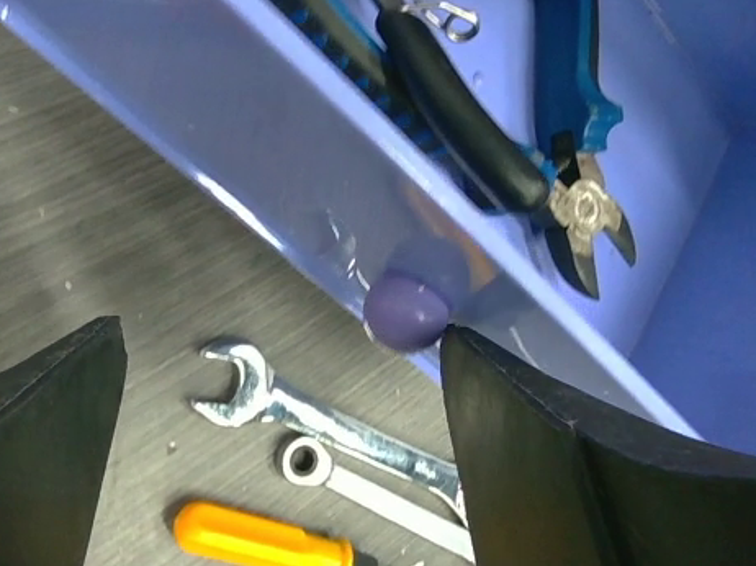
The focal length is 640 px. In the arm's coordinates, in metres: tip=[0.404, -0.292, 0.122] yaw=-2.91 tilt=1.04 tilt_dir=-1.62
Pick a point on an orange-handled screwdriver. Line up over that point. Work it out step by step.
Orange-handled screwdriver: pixel (259, 543)
Where the gripper would land: (165, 329)
Error right in the picture ≈ 0.034 m
Error up in the picture ≈ -0.079 m
Picture right, in the arm's axes = (cos(yaw), sin(yaw)) = (cos(-2.91), sin(-2.91)) = (-0.973, -0.230)
Picture up, in the arm's axes = (-sin(yaw), cos(yaw)) = (0.230, -0.973)
Move = error right × picture right + error up × picture up = 0.034 × (-0.973, -0.230) + (-0.079) × (0.230, -0.973) = (-0.051, 0.069) m
New position = tip + move = (0.404, -0.292) + (-0.051, 0.069) = (0.353, -0.223) m
Distance to move = √((-0.051)² + 0.069²) = 0.086 m
Lined up before the move (within 0.02 m)? 0.086 ≥ 0.02, so no
